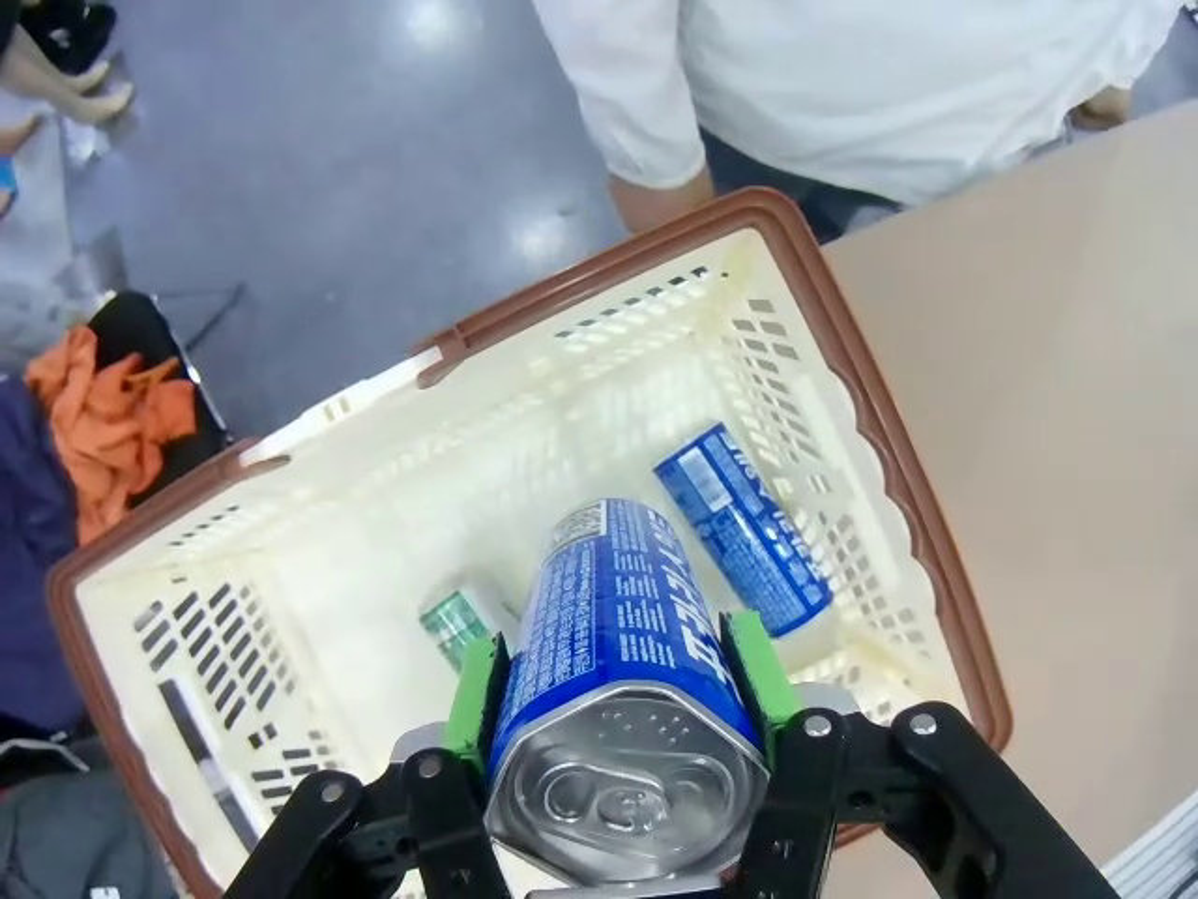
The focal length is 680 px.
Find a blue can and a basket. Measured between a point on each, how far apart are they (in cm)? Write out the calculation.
Blue can: at (751, 538), depth: about 38.0 cm
Basket: at (248, 645), depth: about 39.8 cm
Gap across the image: about 32.6 cm
Depth gap = 39.8 - 38.0 = 1.8 cm
Distance = sqrt(gap across the image^2 + depth gap^2) = sqrt(32.6^2 + 1.8^2) = 32.6 cm
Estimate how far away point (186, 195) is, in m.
1.221
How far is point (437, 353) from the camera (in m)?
0.256
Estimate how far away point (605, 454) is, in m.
0.432
